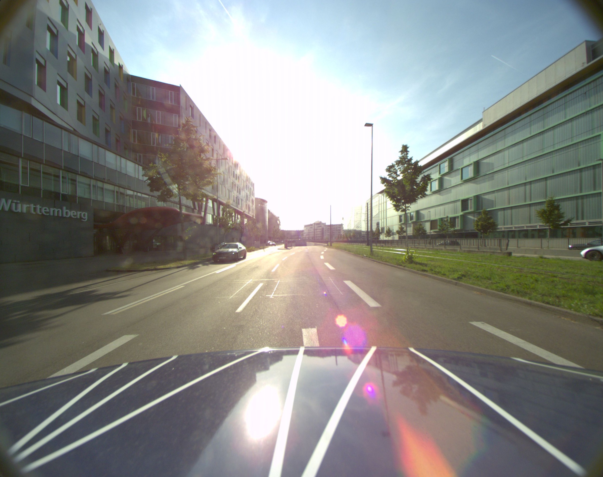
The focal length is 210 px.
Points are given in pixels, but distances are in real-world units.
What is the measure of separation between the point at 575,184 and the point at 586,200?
263cm

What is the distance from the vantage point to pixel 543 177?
1279 inches

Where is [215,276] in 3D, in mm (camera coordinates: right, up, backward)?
(-4213, -1715, -10229)

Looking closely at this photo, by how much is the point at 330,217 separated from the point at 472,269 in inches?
1488

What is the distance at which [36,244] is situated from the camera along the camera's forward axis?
15997 mm

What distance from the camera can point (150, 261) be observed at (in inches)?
723

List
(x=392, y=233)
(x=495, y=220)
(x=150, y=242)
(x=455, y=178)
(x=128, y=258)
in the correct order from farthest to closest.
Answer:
(x=392, y=233) → (x=455, y=178) → (x=495, y=220) → (x=150, y=242) → (x=128, y=258)

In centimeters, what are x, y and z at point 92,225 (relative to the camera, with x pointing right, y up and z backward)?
(-2022, 148, -2041)

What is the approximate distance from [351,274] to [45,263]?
21.8 meters

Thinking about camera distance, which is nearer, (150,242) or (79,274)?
(79,274)

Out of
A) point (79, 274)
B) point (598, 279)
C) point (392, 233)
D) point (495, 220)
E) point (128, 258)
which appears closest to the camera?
point (598, 279)

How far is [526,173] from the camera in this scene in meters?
35.2

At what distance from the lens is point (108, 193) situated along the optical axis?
23.4 m

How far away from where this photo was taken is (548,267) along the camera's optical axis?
1056 cm

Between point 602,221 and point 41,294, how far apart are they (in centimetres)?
4436

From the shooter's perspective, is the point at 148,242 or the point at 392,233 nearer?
the point at 148,242

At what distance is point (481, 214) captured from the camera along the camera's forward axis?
4387cm

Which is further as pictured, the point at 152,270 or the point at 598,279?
the point at 152,270

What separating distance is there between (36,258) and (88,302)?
1702 cm

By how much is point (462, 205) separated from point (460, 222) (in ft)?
12.2

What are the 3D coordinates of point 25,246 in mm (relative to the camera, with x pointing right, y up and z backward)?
(-20118, -411, -15374)

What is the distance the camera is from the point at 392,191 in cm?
1198

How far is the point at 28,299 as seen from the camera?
6560 mm
